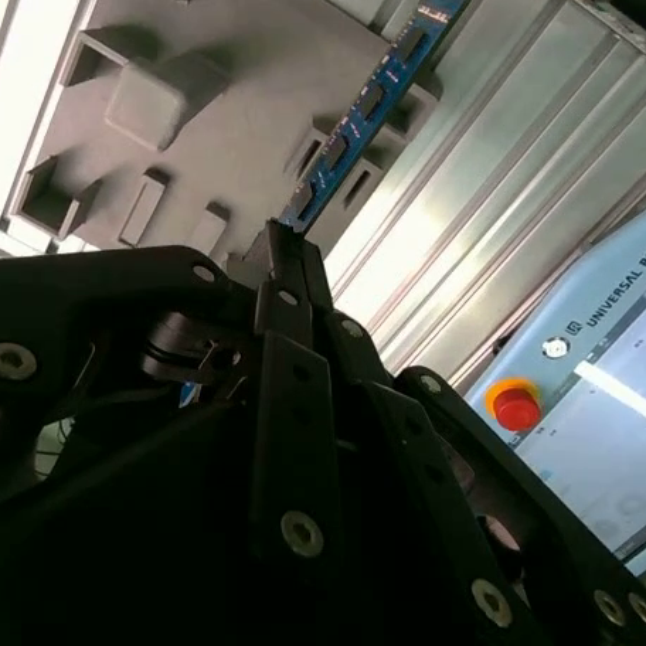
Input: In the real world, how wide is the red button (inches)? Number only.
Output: 1.1
